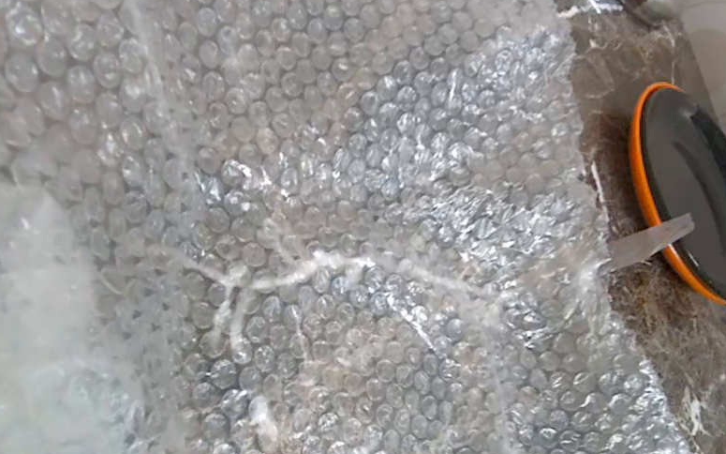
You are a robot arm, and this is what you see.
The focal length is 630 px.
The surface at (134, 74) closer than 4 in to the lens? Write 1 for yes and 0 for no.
0
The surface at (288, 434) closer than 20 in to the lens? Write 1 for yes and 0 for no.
1
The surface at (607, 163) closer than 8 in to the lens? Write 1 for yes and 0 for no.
0
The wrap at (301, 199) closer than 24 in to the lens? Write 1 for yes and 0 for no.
1
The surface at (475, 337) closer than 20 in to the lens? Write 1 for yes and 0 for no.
1
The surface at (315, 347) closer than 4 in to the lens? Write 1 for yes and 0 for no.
0
